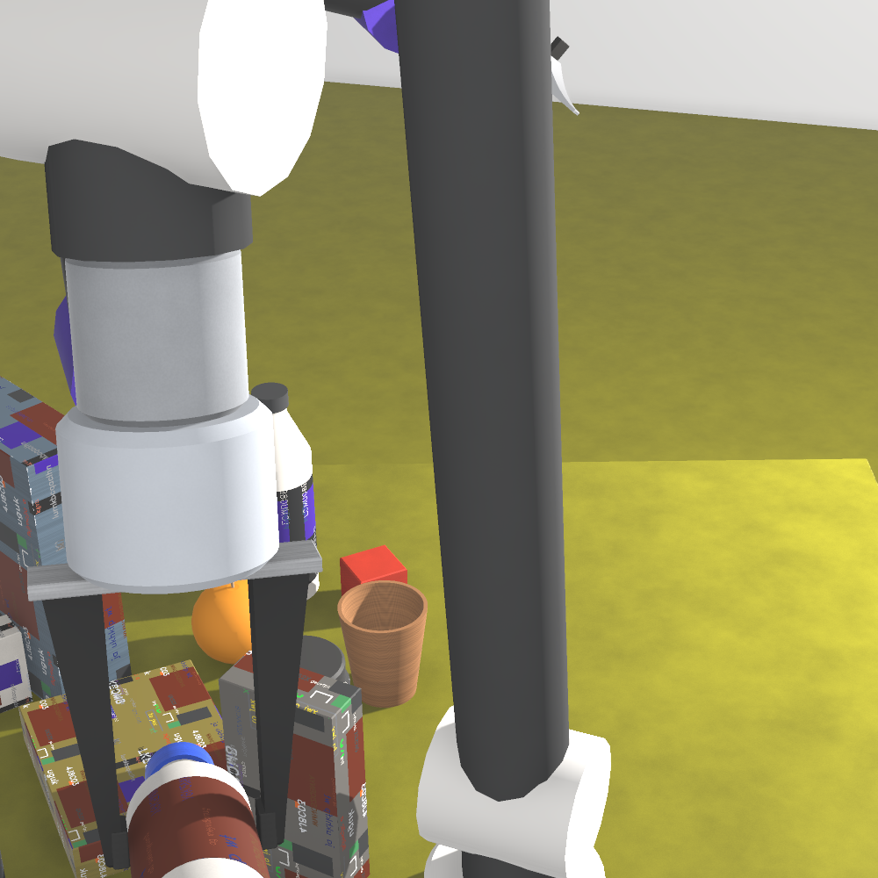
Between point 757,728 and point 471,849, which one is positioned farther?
point 757,728

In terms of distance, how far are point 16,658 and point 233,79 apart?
85.7 centimetres

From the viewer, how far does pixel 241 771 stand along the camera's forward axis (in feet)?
3.698

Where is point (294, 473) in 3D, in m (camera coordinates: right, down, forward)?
(-0.119, 0.029, 1.387)

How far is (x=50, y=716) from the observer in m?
1.269

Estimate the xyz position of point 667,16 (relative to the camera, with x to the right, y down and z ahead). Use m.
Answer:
(0.583, -1.078, 4.303)

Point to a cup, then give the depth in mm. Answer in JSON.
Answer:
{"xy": [384, 651], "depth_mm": 1288}

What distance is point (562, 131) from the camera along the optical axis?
4.305m

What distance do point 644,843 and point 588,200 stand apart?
2.838 metres

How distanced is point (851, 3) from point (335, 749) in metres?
3.497

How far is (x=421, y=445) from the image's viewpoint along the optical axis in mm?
2927

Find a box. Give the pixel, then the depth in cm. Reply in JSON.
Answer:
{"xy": [314, 776], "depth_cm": 109.2}

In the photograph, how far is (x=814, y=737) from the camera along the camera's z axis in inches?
50.69

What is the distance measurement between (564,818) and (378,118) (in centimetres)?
355.1

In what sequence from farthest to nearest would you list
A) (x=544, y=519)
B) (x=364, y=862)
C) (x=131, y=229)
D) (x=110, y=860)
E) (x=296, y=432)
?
(x=296, y=432)
(x=364, y=862)
(x=544, y=519)
(x=110, y=860)
(x=131, y=229)

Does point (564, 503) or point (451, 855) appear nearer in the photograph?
point (451, 855)

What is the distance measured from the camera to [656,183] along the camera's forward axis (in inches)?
156.88

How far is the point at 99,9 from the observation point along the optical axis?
21.09 inches

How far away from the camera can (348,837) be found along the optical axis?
44.15 inches
